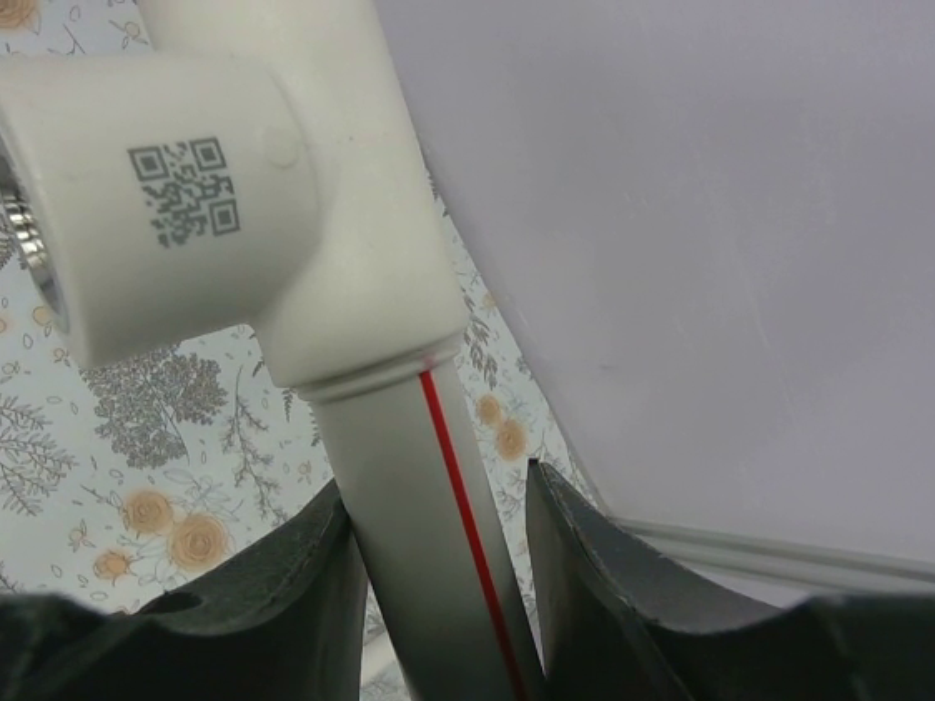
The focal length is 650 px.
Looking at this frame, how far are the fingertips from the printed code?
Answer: ~3.6 in
